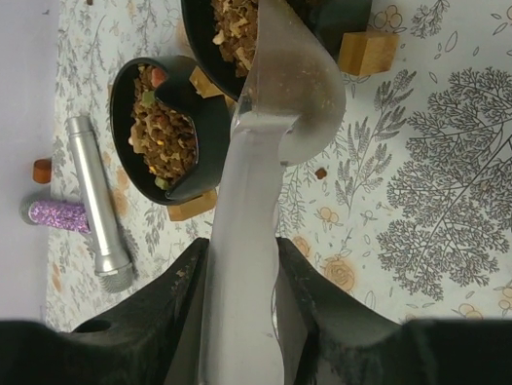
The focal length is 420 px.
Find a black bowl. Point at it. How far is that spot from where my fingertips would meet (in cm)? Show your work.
Where the fingertips would meet: at (242, 245), depth ~ 14.9 cm
Black bowl: at (207, 111), depth ~ 32.9 cm
Forward = object depth - fingertip depth = 32.9 - 14.9 = 18.0 cm
Right of the fingertips ~ -2.8 cm
Down from the fingertips ~ -8.2 cm
Straight-line distance = sqrt(forward**2 + right**2 + down**2) = sqrt(18.0**2 + (-2.8)**2 + (-8.2)**2) = 20.0 cm
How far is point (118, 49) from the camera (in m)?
0.456
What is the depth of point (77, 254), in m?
0.712
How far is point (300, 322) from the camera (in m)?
0.078
